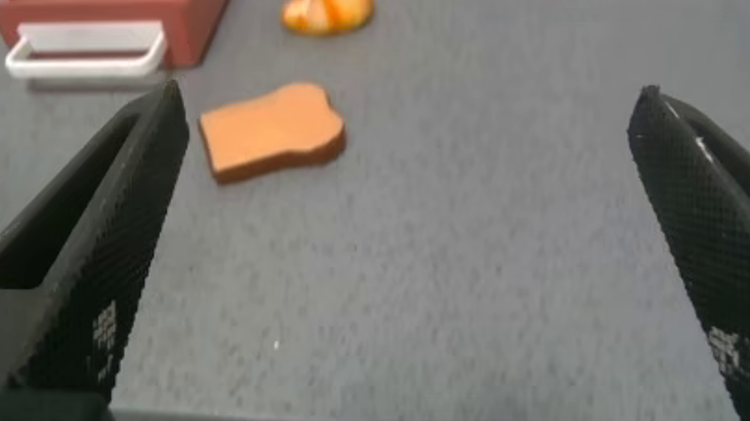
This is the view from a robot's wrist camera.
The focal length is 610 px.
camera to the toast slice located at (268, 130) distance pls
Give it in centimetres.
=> 52.1
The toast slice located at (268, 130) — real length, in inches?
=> 4.6
